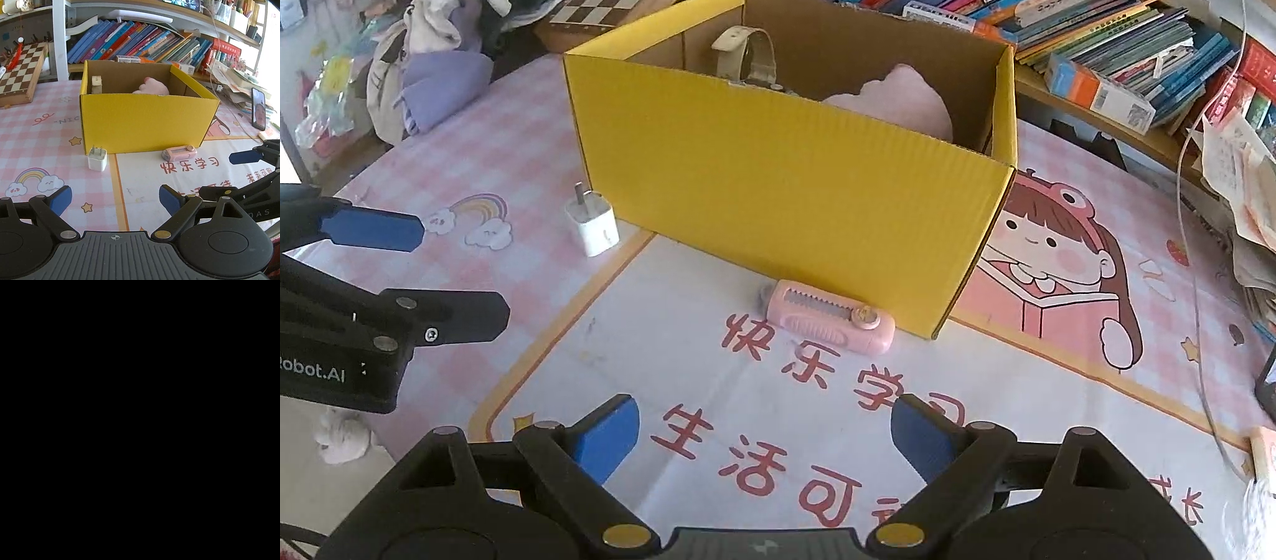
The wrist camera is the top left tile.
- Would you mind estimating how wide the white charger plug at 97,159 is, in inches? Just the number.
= 1.2
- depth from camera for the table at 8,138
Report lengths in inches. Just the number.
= 11.9
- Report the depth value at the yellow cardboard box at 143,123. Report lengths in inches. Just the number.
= 9.7
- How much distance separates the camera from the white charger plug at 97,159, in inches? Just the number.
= 9.5
